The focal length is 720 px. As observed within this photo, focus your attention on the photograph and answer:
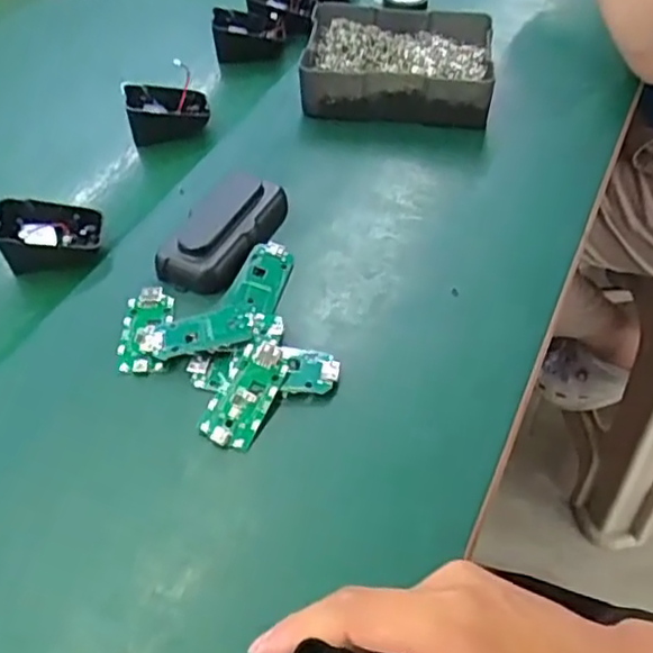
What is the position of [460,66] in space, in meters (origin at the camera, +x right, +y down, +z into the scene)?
(0.115, -0.223, 0.604)

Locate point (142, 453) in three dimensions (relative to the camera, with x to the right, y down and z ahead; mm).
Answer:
(-102, 70, 409)

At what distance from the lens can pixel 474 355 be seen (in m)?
0.449

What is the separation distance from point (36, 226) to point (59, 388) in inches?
5.16

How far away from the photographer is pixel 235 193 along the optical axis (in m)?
0.519

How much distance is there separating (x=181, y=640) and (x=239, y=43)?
21.16 inches

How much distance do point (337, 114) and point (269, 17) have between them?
0.475 ft

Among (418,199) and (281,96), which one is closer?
(418,199)

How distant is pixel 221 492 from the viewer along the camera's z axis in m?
0.394

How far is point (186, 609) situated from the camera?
0.354 m

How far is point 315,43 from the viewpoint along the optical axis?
0.634 meters

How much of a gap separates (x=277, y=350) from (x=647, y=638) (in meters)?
0.239

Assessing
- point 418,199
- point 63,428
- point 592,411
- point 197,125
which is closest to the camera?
point 63,428

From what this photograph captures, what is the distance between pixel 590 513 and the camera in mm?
1102

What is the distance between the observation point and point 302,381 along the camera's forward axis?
42.8 cm

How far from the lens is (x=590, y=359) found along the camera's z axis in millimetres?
1008

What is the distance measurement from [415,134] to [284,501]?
0.339 meters

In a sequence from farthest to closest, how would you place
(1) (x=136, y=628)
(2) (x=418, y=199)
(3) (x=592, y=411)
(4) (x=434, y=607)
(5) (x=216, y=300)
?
(3) (x=592, y=411) → (2) (x=418, y=199) → (5) (x=216, y=300) → (1) (x=136, y=628) → (4) (x=434, y=607)

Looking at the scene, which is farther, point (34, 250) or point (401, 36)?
point (401, 36)

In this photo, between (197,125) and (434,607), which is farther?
(197,125)

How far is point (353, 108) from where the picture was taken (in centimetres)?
59.8

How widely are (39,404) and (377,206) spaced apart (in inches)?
10.44

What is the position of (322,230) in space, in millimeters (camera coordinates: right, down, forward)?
(-3, -70, 522)
